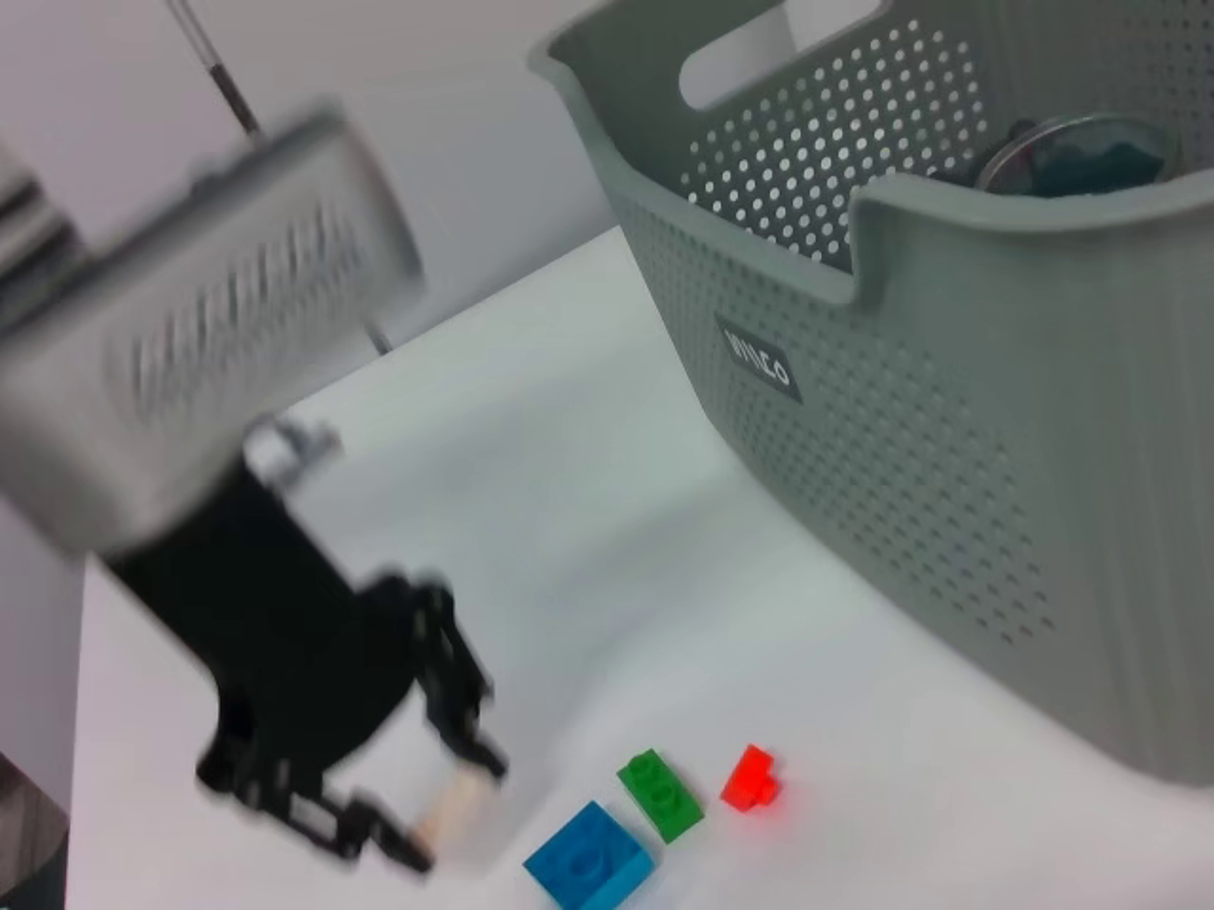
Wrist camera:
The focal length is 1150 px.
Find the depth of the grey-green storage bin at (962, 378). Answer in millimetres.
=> ~276 millimetres
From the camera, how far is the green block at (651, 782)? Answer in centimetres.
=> ~39.2 centimetres
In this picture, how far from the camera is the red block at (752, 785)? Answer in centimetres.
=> ~37.2 centimetres
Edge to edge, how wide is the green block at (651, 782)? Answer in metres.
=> ~0.015 metres
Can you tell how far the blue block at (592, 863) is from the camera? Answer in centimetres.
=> ~37.5 centimetres
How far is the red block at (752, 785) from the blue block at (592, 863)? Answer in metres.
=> ~0.058 metres
